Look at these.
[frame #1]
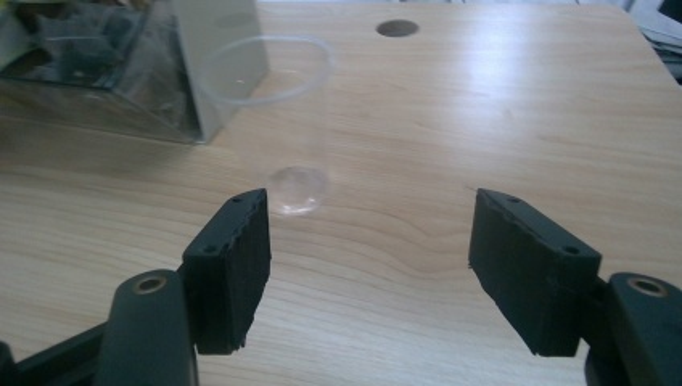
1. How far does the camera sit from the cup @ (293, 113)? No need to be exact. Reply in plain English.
The cup @ (293, 113) sits about 164 mm away.
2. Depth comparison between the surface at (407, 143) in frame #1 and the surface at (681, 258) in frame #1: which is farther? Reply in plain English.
The surface at (407, 143) in frame #1 is further away.
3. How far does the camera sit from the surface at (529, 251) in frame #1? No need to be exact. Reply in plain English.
It's about 74 mm away.
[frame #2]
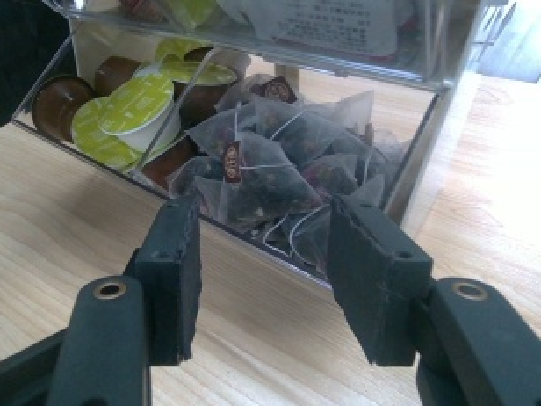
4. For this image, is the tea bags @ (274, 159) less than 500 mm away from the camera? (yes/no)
Yes
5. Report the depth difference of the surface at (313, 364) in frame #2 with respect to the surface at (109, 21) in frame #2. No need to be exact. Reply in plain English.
Something like -37 mm.
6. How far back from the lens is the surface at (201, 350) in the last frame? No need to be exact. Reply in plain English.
About 212 mm from the camera.
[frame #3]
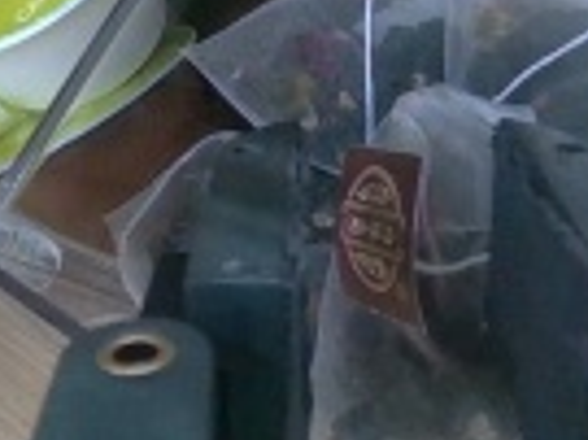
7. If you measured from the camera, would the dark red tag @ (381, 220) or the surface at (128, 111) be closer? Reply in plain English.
It's the dark red tag @ (381, 220).
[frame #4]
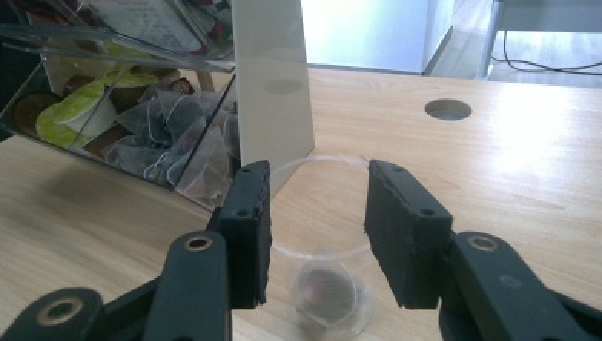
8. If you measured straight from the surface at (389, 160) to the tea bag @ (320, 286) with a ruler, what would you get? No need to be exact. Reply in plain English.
Looks like 197 mm.
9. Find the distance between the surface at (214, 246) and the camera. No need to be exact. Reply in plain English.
70 mm from the camera.
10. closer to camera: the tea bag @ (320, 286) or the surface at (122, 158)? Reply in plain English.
The tea bag @ (320, 286), by the look of it.
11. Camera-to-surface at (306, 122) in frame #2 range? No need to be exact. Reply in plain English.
I'd say 218 mm.
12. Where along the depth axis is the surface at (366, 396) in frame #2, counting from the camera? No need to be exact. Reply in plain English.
The depth is 194 mm.
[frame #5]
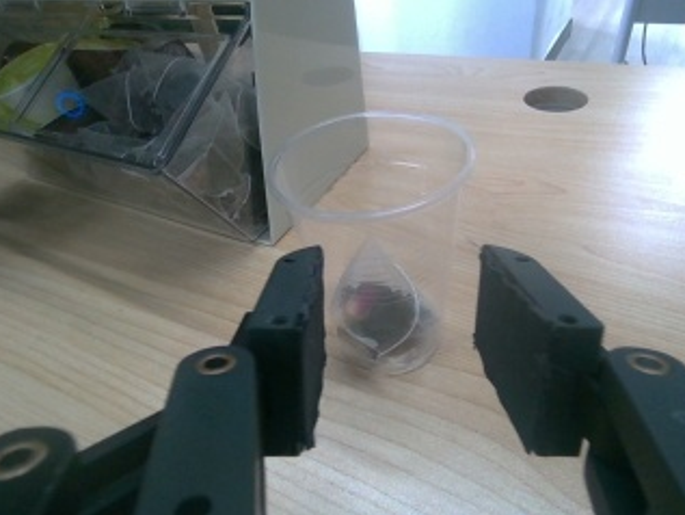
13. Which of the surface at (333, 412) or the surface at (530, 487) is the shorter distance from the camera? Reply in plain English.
Looks like the surface at (530, 487).
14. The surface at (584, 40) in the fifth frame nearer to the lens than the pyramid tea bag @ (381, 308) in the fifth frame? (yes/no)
No
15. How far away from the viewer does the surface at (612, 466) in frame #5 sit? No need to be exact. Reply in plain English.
Its depth is about 67 mm.
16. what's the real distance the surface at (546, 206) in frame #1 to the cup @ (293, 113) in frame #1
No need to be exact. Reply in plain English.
Close to 167 mm.
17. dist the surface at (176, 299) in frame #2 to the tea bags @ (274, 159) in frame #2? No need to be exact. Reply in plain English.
Best guess: 131 mm.
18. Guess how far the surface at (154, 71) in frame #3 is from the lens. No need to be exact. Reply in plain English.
About 162 mm.
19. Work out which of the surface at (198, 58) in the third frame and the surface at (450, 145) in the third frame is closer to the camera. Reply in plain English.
Closer: the surface at (450, 145) in the third frame
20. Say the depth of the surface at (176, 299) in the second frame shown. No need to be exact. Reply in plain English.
74 mm or so.
